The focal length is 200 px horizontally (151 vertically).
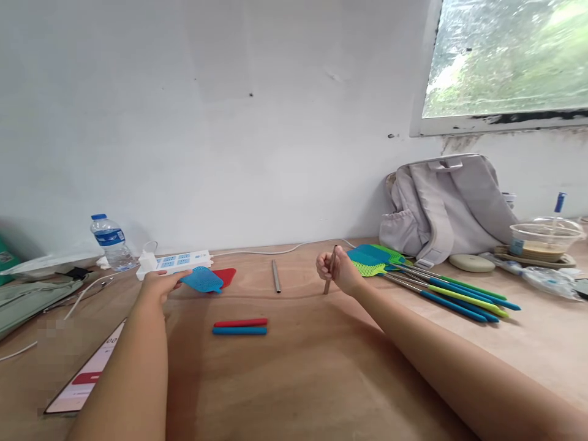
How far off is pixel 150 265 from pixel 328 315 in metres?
0.479

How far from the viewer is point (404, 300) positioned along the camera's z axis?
0.414 m

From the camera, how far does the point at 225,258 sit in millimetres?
600

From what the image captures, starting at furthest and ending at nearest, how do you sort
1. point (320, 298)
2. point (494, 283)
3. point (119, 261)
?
point (119, 261), point (494, 283), point (320, 298)

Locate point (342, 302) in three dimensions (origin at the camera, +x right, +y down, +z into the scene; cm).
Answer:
(9.3, 21.6, 40.1)

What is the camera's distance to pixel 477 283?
18.93 inches

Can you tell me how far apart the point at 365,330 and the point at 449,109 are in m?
0.888

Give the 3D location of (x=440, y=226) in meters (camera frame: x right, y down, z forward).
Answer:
(0.361, 0.022, 0.544)

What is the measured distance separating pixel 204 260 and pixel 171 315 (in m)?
0.214

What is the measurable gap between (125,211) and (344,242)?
29.32 inches

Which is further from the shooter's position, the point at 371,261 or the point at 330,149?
the point at 330,149

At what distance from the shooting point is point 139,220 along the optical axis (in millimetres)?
587

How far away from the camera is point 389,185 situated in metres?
0.694

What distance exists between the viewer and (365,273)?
506mm

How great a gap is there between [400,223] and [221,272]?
52.6 cm

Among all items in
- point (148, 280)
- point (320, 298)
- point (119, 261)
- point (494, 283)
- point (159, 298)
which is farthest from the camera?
point (119, 261)

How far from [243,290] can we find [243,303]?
4.4 cm

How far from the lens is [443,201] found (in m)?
0.602

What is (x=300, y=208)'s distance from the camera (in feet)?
2.183

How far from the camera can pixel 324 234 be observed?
2.333ft

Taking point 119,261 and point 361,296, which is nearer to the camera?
point 361,296

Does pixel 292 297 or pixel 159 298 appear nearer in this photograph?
pixel 159 298

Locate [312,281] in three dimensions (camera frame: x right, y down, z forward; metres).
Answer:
(0.042, 0.195, 0.483)
